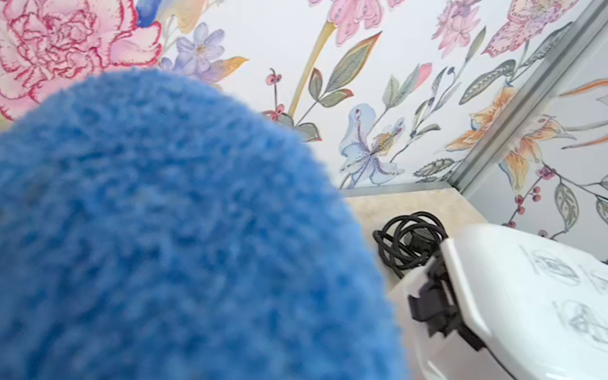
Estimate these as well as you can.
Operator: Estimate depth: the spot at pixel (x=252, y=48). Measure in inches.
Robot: The spot at pixel (x=252, y=48) sits about 17.0 inches away.
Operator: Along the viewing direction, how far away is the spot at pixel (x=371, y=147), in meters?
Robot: The spot at pixel (x=371, y=147) sits about 0.683 meters away.
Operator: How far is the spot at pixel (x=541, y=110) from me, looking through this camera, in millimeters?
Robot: Looks like 835 millimeters.
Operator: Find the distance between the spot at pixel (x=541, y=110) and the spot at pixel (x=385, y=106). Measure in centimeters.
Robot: 35.7 centimeters
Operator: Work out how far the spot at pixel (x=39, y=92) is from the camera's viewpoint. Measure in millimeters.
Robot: It's 331 millimeters away.
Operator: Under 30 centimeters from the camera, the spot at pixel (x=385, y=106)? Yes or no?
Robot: no
